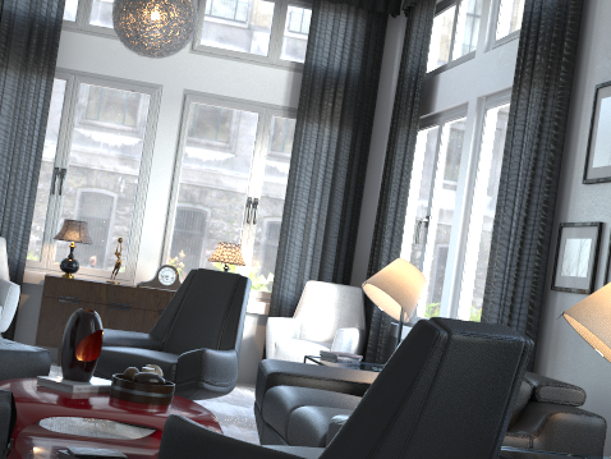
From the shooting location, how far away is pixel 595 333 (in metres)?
3.41

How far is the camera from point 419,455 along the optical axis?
108 inches

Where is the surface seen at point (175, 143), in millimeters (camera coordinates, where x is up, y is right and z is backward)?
(630, -955, -8360)

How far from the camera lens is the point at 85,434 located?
5.16 metres

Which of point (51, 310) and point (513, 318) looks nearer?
point (513, 318)

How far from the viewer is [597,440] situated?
386 centimetres

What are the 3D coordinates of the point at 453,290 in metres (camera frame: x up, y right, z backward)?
(-0.37, 0.90, -6.89)

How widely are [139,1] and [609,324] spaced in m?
4.03

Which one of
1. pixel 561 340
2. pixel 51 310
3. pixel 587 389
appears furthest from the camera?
pixel 51 310

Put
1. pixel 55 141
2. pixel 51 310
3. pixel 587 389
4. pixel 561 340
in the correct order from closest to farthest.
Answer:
pixel 587 389 → pixel 561 340 → pixel 51 310 → pixel 55 141

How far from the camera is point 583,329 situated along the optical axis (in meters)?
3.70

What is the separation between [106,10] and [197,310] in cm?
308

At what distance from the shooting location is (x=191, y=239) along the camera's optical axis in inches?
331

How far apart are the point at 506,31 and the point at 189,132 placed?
2668 millimetres

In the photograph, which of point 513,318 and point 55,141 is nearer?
point 513,318

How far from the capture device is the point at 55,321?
7.69 meters

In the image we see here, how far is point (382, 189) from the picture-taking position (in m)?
8.34

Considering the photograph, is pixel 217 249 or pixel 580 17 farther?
pixel 217 249

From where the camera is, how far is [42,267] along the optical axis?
26.8ft

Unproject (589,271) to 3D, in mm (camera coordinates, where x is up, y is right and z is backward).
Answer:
(-189, 1269, -5038)

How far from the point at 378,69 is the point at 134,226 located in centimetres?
218

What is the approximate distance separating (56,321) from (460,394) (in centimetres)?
537

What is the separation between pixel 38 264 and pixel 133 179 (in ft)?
2.99
